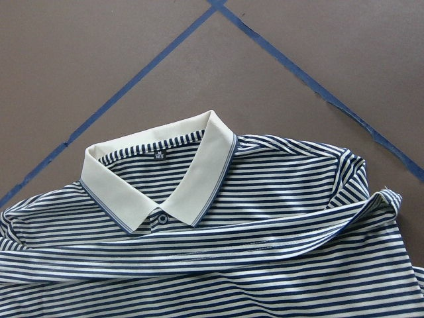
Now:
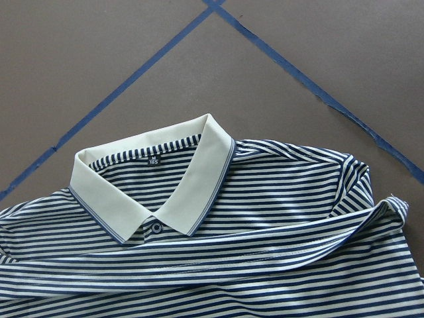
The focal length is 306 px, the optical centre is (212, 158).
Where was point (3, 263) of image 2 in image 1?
[20, 250]
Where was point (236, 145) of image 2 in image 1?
[237, 140]
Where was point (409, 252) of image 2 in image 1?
[402, 242]
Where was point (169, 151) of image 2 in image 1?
[174, 146]
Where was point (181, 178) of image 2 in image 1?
[185, 172]
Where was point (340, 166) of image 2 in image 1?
[337, 160]
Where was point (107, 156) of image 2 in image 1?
[116, 151]
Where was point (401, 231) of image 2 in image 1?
[394, 222]
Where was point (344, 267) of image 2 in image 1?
[339, 256]
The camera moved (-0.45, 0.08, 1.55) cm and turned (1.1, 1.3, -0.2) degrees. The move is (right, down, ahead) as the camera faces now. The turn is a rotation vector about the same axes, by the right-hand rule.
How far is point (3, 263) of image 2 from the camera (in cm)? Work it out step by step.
Match in image 1: (20, 250)
Lens distortion: small
With the camera's turn undone = (20, 250) rotated by (-1.1, -1.3, 0.2) degrees = (9, 257)
Disparity in x = 9 - 3 = 6 px, too small to triangulate
Estimated depth ~ 32.5 cm
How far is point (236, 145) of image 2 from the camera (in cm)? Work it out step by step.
Match in image 1: (237, 140)
Lens distortion: small
With the camera's turn undone = (237, 140) rotated by (-1.1, -1.3, 0.2) degrees = (230, 146)
Disparity in x = 230 - 236 = -6 px, too small to triangulate
Estimated depth ~ 31.9 cm
